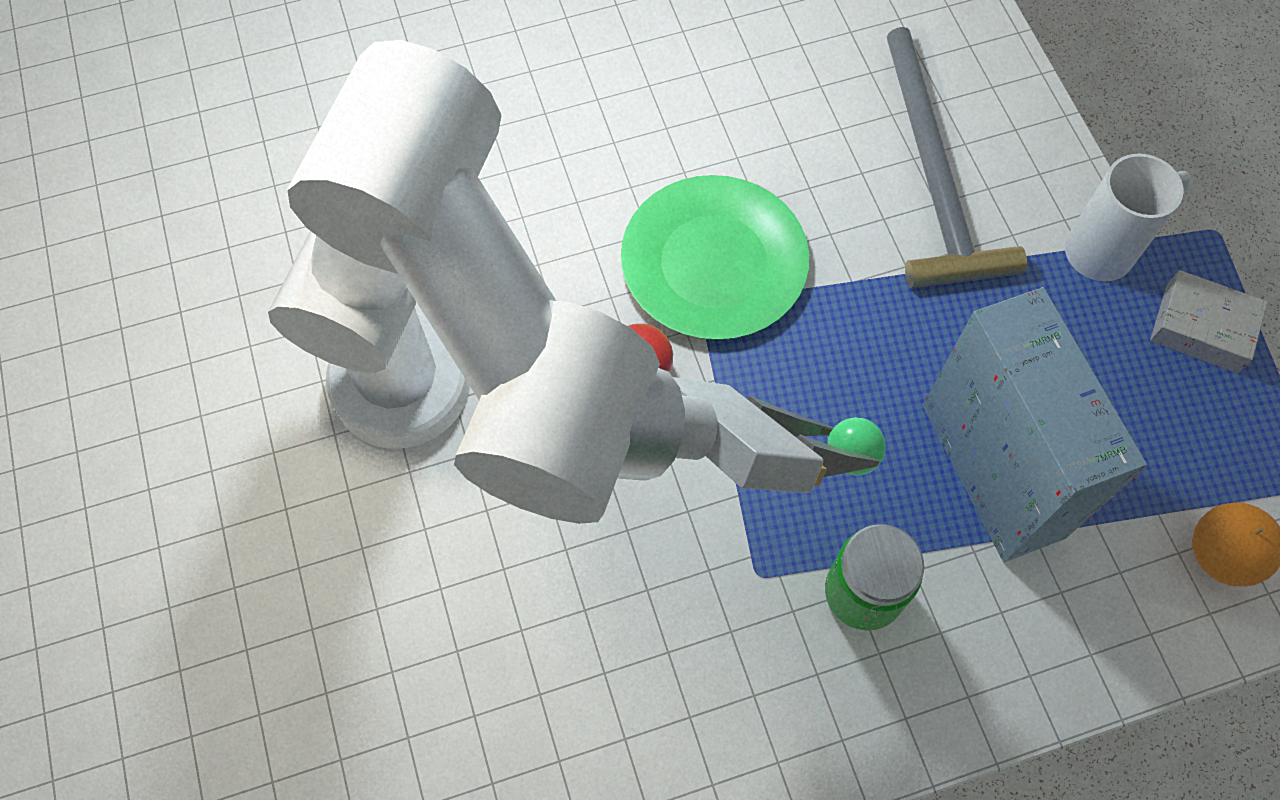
Euclidean the surface at x=604, y=121–the plate at x=715, y=257: 19.7 centimetres
the plate at x=715, y=257 vs the ball at x=859, y=440 nearer: the ball
depth reading for the box at x=1209, y=321: 109.8 centimetres
